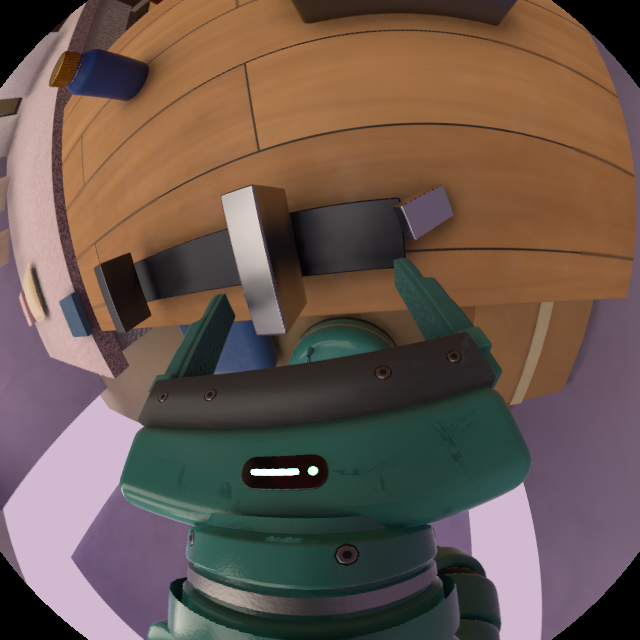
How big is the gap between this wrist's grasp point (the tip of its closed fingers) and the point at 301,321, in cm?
102.0

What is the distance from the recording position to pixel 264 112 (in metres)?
0.16

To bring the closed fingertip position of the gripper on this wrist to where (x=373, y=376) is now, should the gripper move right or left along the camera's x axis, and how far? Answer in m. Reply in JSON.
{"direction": "right", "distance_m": 0.021}

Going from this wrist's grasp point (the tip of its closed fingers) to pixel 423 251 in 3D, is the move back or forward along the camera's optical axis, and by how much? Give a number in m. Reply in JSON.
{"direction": "forward", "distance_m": 0.048}

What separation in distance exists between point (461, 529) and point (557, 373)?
2.06m

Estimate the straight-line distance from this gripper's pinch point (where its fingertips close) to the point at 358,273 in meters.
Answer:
0.09

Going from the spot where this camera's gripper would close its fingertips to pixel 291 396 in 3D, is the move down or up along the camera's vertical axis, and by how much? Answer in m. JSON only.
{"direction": "down", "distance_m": 0.040}

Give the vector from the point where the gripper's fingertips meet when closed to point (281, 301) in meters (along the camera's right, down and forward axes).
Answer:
(-0.018, 0.008, 0.002)

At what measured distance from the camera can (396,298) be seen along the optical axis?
8.90 inches

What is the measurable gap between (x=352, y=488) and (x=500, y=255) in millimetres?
242

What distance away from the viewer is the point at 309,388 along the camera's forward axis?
6.0cm

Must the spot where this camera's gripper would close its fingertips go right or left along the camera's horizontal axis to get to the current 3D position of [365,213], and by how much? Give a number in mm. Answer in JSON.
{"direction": "right", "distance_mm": 44}

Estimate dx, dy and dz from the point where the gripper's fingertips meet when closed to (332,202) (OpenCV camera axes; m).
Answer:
(0.018, -0.086, 0.046)

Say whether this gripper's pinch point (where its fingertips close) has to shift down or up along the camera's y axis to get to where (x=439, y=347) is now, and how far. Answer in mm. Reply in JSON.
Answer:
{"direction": "down", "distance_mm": 28}

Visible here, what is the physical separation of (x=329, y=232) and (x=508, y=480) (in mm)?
195

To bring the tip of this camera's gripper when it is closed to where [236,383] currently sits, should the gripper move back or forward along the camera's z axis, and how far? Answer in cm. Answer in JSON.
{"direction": "back", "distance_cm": 8.5}

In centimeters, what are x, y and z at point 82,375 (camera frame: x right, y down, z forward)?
(-321.5, 75.1, 200.6)

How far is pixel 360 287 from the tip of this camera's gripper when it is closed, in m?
0.09

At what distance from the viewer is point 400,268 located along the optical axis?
5.10 inches

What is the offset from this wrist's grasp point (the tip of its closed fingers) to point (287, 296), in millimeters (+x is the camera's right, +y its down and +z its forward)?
(-16, 4, 12)
